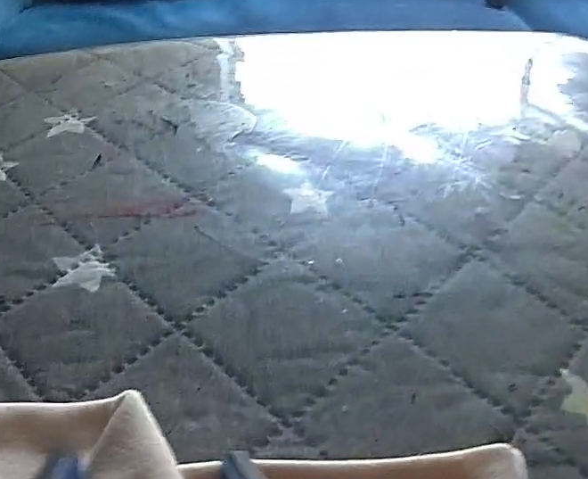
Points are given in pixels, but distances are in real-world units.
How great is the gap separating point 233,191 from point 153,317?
0.08 meters

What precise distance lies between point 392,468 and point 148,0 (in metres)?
1.40

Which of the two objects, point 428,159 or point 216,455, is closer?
point 216,455

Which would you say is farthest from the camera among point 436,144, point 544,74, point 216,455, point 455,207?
point 544,74

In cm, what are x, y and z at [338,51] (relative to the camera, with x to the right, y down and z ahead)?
(3.1, -11.5, 39.7)

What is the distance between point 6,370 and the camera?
0.21 meters

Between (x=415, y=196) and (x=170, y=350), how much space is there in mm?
128

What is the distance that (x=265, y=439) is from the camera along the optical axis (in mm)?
194

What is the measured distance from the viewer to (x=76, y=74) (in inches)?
15.14

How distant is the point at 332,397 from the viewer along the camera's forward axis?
20.6 centimetres

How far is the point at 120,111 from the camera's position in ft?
1.13

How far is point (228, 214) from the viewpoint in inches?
10.82

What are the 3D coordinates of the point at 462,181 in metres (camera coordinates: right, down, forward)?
(0.077, -0.027, 0.292)

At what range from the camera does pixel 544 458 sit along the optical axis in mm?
186

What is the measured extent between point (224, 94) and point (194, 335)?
0.17 metres

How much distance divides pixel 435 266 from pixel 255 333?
7.5cm

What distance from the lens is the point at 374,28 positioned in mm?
1260

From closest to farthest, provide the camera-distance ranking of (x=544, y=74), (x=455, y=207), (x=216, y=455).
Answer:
(x=216, y=455) → (x=455, y=207) → (x=544, y=74)

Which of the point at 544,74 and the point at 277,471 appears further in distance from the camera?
the point at 544,74

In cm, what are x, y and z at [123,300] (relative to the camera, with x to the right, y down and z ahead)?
(-6.2, 2.2, 23.6)

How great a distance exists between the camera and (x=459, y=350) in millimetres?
219

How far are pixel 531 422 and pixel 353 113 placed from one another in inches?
7.48

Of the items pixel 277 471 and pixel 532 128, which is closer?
pixel 277 471
